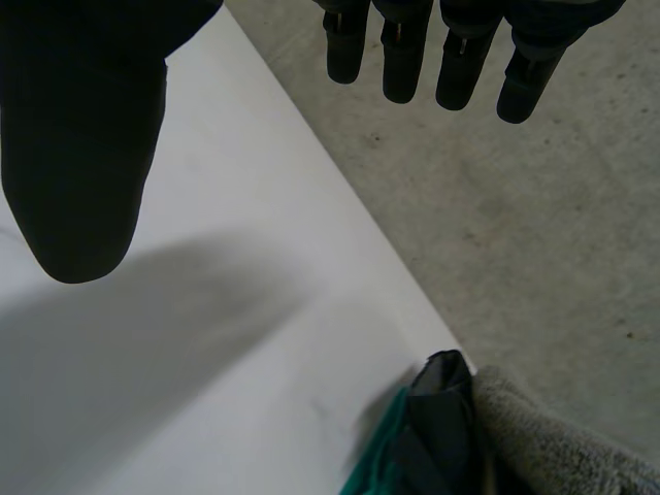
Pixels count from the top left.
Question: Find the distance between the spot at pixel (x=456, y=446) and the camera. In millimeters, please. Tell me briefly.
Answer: Depth: 240 millimetres.

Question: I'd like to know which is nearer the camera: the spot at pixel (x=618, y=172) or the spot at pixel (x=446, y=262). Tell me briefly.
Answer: It looks like the spot at pixel (x=618, y=172) is nearer.

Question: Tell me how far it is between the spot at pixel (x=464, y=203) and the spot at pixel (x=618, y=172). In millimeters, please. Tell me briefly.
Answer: Straight line: 193 millimetres.

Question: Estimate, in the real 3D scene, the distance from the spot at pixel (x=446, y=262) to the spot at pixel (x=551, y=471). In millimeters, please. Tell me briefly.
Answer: The distance is about 450 millimetres.

